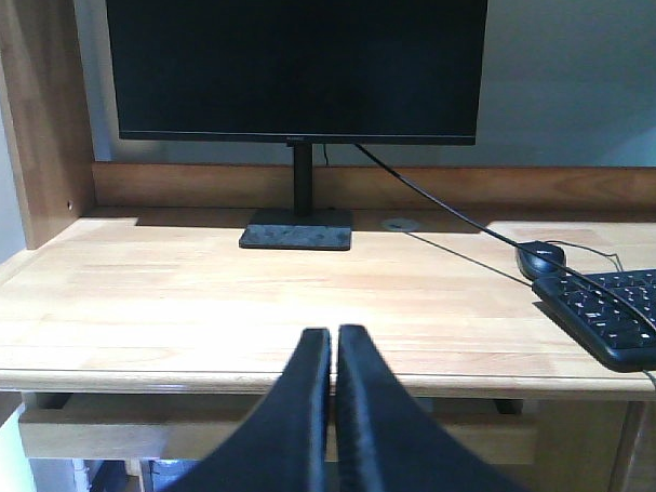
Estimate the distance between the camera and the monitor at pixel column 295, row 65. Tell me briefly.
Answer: Around 796 mm.
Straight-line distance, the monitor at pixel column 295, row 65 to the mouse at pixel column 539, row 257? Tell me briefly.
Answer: The distance is about 446 mm.
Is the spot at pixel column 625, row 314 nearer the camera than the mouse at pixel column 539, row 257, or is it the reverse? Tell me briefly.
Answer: Going with the spot at pixel column 625, row 314.
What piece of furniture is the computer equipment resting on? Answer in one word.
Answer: Desk
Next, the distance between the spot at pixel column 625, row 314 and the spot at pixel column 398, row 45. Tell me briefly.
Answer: Around 474 mm, point to point.
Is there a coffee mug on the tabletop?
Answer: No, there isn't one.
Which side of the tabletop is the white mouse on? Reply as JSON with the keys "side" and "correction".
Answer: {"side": "right", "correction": "The mouse is black, not white."}
